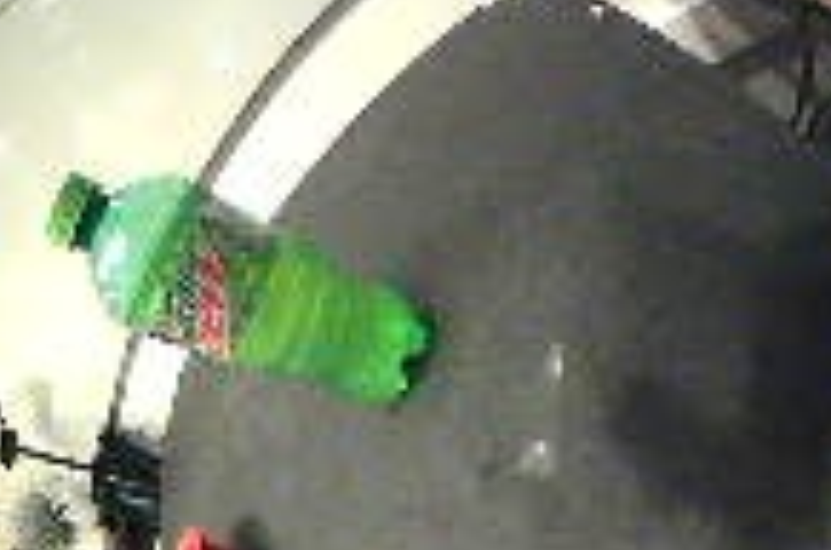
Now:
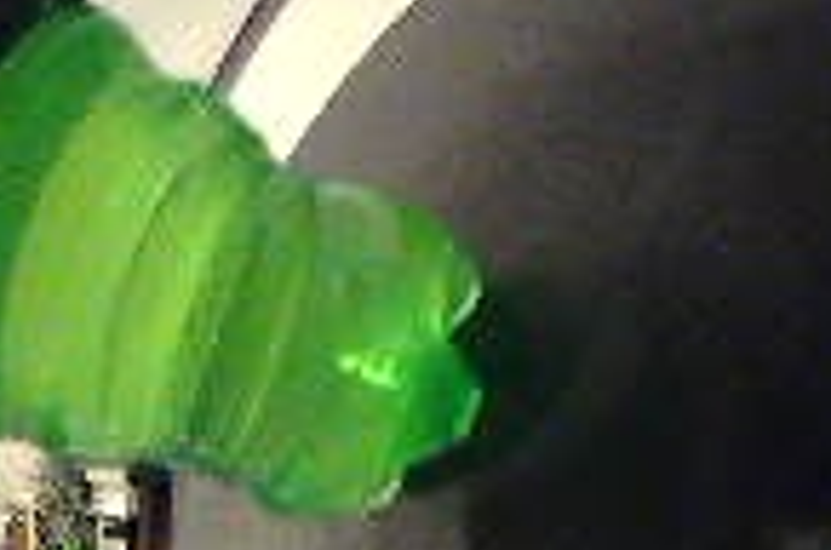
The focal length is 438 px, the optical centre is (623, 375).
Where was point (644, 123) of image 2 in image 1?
[447, 253]
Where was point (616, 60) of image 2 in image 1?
[443, 222]
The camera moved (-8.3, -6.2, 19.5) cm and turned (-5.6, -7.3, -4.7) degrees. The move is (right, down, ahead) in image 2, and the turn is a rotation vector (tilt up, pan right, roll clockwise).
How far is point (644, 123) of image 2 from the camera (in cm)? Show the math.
Match in image 1: (447, 253)
Lens distortion: too large to triangulate
Estimated depth ≈ 9.5 cm
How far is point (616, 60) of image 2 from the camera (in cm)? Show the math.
Match in image 1: (443, 222)
Lens distortion: too large to triangulate
Estimated depth ≈ 11.0 cm
